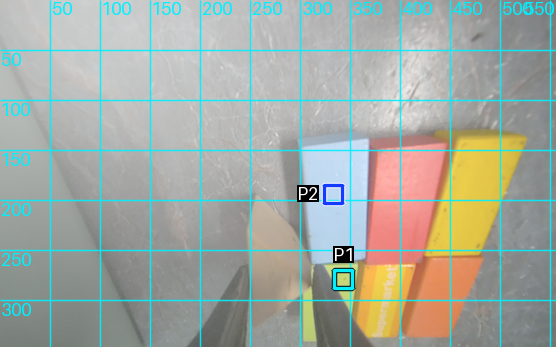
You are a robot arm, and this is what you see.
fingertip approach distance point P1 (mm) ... 6
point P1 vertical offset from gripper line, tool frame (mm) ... down: 10
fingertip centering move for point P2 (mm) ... right: 24, then up: 38
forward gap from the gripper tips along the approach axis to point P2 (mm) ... 12
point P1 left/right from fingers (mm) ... right: 34
